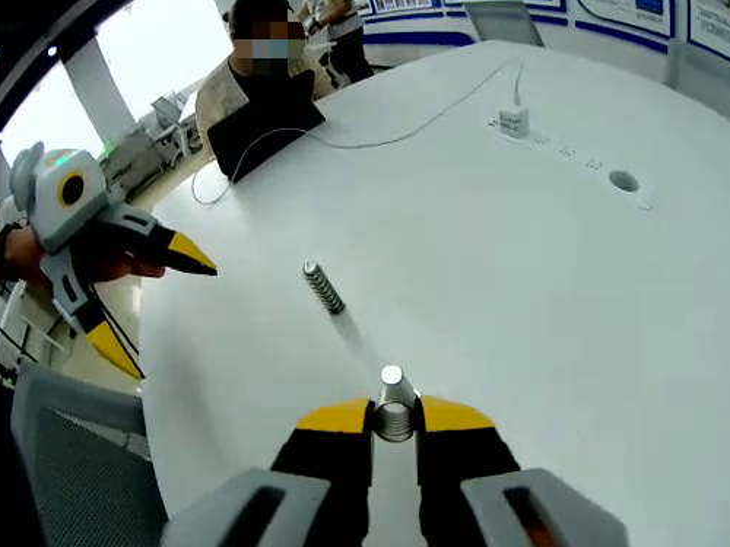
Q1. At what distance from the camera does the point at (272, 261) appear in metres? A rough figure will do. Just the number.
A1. 0.34

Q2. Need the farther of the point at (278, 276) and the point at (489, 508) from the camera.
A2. point at (278, 276)

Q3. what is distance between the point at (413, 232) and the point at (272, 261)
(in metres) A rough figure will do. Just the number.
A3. 0.16

